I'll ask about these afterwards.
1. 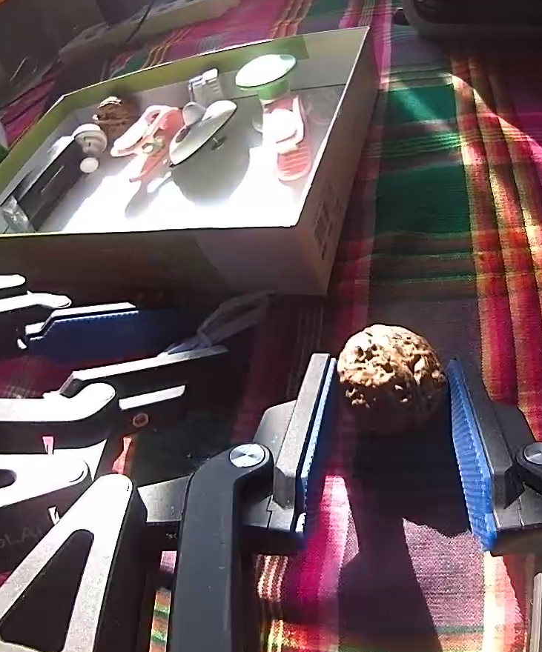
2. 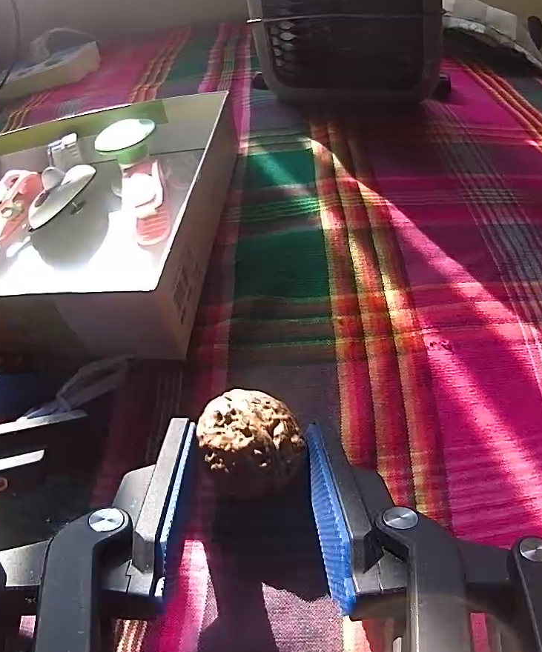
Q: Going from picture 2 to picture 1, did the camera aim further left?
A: yes
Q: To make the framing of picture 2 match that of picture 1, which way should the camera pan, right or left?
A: left
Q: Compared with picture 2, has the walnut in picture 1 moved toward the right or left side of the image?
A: right
